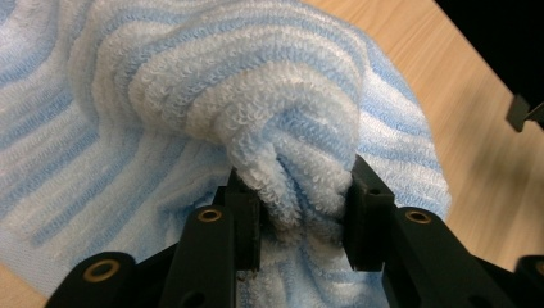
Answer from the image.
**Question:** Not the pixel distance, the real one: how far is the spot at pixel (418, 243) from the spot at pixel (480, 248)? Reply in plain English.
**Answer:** My estimate is 221 millimeters.

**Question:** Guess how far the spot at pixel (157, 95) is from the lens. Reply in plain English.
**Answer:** Close to 86 millimeters.

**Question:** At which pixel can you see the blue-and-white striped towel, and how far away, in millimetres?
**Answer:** (193, 116), 85 millimeters

